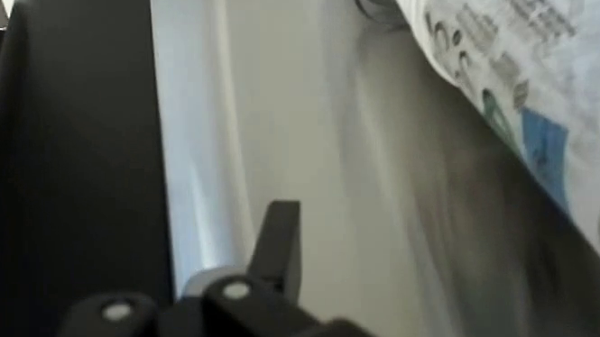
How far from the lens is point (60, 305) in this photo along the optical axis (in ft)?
0.732

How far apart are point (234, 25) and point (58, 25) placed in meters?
0.091

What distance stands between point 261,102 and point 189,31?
74 millimetres

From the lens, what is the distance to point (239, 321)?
0.107m

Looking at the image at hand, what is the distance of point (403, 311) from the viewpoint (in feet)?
0.726

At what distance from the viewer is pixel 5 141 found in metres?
0.286

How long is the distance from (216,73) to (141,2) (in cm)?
8.5

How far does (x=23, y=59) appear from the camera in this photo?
1.091ft

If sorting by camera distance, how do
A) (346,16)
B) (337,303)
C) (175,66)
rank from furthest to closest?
(346,16), (175,66), (337,303)

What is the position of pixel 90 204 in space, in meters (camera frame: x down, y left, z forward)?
(0.014, 0.078, 0.256)

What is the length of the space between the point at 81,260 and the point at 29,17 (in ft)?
0.602

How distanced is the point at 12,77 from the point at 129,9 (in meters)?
0.075

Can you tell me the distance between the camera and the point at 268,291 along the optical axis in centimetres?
11.7

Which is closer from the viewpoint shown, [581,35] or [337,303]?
[581,35]

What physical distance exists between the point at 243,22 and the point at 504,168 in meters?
0.163

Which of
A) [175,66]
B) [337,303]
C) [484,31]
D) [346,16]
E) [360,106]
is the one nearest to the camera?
[484,31]

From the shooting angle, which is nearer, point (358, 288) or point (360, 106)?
point (358, 288)

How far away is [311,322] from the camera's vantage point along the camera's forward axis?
0.339ft

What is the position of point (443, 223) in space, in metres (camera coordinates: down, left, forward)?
(0.021, -0.054, 0.247)

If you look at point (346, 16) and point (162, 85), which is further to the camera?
point (346, 16)

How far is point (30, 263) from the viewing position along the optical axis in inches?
9.32

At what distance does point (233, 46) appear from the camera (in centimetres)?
33.4

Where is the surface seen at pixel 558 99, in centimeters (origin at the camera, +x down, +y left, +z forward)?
(-1.8, -6.7, 16.7)
